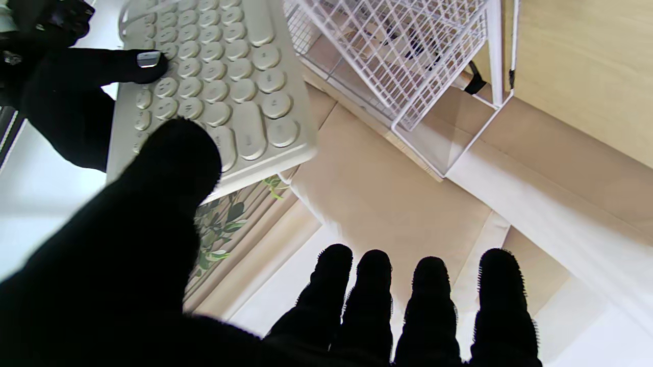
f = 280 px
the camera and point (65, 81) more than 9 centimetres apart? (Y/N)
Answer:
Y
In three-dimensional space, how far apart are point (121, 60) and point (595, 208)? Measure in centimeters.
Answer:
52.2
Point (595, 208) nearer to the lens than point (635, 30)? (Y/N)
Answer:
N
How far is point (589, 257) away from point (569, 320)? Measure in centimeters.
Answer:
8.4
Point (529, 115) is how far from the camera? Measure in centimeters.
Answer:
39.9
